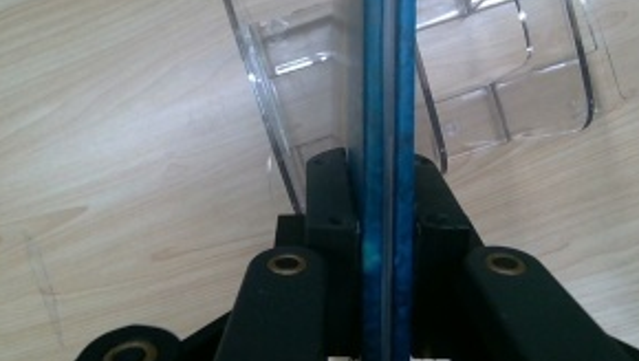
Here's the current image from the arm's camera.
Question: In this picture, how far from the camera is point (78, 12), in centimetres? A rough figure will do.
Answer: ~36 centimetres

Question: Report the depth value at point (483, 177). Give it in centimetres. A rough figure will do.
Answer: ~36 centimetres

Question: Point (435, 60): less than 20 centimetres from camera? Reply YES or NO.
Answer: NO

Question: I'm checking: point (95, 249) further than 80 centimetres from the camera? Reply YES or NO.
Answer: NO

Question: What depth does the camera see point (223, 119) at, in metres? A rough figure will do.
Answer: ~0.36 metres

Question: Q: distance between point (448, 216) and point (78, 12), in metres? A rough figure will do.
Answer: ~0.37 metres

